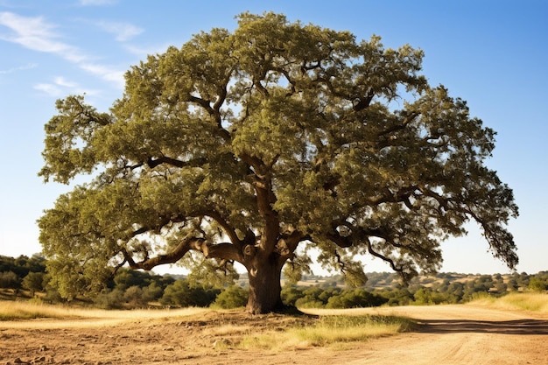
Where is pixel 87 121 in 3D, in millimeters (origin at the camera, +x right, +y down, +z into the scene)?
(-7653, -2521, 20500)

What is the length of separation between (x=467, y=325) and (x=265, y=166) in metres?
9.73

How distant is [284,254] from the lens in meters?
21.6

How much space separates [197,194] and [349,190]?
5315 millimetres

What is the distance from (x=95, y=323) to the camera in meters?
21.5

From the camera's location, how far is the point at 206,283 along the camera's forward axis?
2586 centimetres

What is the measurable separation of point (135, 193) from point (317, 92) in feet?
27.1

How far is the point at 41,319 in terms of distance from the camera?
75.4 feet

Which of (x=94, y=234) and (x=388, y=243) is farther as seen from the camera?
(x=388, y=243)

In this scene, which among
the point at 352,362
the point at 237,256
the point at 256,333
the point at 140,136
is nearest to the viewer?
the point at 352,362

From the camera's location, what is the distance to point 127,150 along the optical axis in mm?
17656

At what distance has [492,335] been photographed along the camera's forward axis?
1475cm

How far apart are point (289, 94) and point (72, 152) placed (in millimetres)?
8676

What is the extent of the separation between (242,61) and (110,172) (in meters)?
6.61

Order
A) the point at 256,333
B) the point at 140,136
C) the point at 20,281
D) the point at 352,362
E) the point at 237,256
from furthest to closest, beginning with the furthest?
the point at 20,281 > the point at 237,256 > the point at 140,136 > the point at 256,333 > the point at 352,362

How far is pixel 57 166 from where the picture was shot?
1930 cm

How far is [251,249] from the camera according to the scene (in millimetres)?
21578

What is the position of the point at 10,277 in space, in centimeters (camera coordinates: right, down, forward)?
(-2384, 865, 4516)

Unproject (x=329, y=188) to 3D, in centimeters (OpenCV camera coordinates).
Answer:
(217, 24, 1944)

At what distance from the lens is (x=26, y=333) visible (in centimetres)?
1634

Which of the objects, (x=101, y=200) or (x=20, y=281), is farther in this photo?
(x=20, y=281)

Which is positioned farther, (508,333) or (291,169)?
(291,169)

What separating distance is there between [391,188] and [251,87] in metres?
7.07
